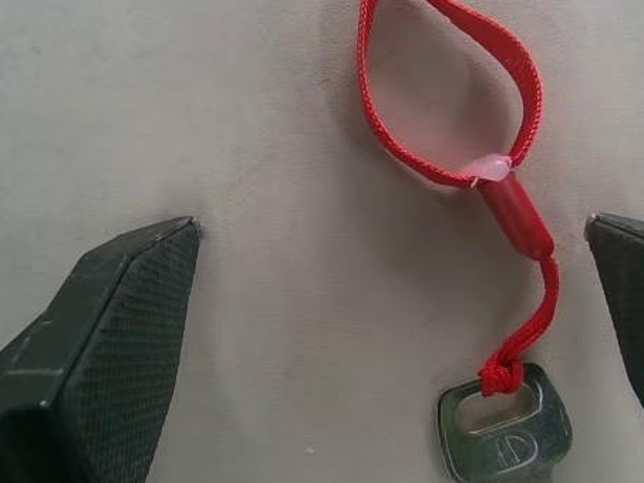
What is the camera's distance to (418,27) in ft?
0.335

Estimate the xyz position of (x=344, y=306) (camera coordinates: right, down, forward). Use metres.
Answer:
(0.004, 0.012, 0.103)

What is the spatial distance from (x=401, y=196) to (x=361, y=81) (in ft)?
0.072

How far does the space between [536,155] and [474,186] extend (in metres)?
0.015

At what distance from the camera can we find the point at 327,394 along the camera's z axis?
10.4 centimetres

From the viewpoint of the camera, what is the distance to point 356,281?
10.3 centimetres

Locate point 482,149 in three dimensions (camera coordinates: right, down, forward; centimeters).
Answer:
(3.0, -1.7, 10.1)

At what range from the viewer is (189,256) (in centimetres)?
9.9

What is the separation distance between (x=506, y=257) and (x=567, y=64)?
0.039 metres

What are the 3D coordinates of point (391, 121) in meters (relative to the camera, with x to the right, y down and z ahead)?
(0.013, -0.022, 0.101)

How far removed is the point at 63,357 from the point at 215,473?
0.048 m

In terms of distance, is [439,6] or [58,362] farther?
[439,6]

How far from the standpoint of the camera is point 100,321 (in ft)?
0.223

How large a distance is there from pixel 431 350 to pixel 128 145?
0.066 metres

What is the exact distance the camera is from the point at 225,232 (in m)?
0.103

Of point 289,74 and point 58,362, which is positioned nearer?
point 58,362

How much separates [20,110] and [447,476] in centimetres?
10.2

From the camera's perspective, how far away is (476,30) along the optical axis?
0.097 meters

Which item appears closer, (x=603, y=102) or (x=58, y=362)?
(x=58, y=362)

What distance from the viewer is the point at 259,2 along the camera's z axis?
0.102 metres

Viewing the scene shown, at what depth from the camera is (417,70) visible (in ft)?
0.334
